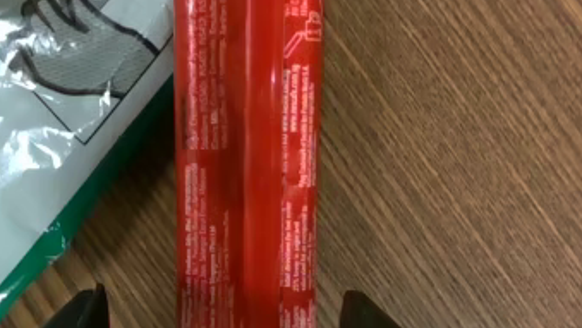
**Question:** Checking: how far is point (105,109) from my camera right now?
**Answer:** around 4.2 inches

**Question:** How far away from the viewer does point (351,122) sit?
**Answer:** around 5.0 inches

**Question:** In this image, which is closer: point (581,273) or point (254,218)?
**Answer:** point (254,218)

**Question:** what depth is point (105,217) at
**Answer:** around 4.8 inches

**Question:** In this picture, how far from the camera is point (457,40)?
**Answer:** around 5.0 inches

**Question:** Where along the depth axis is point (448,136), counting from the camera?
**Answer:** around 5.1 inches

**Question:** what is distance between point (448,136) and point (254,218)
**Answer:** around 2.1 inches

